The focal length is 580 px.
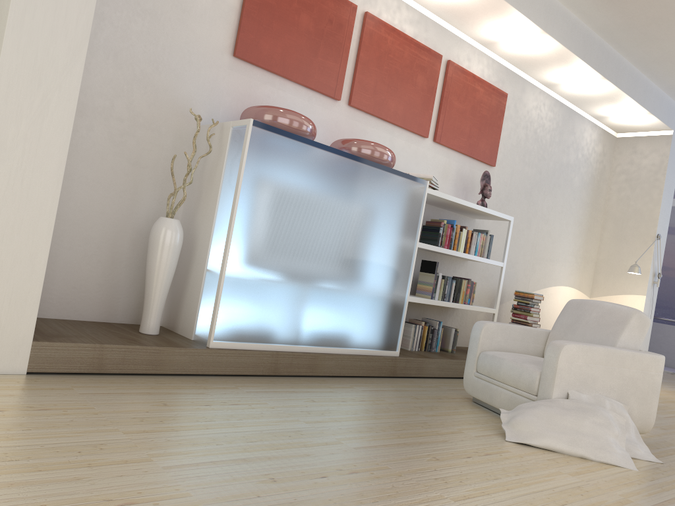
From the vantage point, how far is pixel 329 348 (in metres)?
4.09

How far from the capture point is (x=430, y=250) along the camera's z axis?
5470 millimetres

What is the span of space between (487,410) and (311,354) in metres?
1.23

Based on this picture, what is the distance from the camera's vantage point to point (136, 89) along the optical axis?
372 centimetres

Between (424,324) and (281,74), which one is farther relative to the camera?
(424,324)

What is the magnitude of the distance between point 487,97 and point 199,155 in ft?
11.0

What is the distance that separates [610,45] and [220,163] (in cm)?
468

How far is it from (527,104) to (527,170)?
0.74m

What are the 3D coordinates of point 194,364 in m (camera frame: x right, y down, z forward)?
(-0.83, 0.65, 3.39)

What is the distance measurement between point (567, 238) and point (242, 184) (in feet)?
17.2

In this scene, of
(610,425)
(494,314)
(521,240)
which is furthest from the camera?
(521,240)

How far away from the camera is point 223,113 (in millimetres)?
4137

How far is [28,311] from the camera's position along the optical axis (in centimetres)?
279

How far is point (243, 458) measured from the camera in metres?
2.20

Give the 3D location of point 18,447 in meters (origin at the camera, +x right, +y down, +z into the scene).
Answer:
(-1.06, 0.64, 1.94)

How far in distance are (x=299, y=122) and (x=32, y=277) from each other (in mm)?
1866

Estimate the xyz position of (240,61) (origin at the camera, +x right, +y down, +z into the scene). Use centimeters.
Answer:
(-69, -137, 418)

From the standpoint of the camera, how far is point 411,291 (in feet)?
18.4

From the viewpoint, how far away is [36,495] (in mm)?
1630

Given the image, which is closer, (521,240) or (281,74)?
(281,74)

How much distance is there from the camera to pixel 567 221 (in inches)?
290

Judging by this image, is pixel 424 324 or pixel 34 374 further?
pixel 424 324

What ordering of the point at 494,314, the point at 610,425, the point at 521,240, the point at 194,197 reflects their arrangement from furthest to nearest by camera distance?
the point at 521,240
the point at 494,314
the point at 194,197
the point at 610,425
